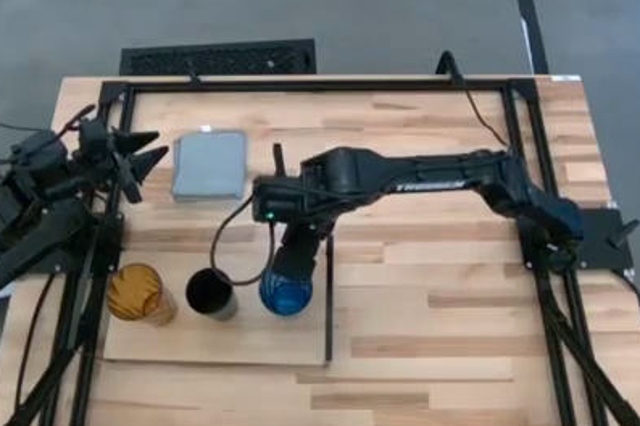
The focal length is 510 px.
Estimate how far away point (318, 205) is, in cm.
65.5
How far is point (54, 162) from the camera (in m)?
0.747
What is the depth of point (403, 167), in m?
0.657
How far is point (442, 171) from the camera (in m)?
0.658
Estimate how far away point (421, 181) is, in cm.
65.1
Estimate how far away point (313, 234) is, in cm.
77.9
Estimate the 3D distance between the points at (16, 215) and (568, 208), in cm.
89.7
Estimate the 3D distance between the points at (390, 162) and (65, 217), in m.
0.599
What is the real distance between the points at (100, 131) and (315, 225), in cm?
36.4
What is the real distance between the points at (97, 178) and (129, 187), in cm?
7.5
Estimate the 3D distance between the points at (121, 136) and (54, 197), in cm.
14.6
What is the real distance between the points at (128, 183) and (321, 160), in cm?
31.5
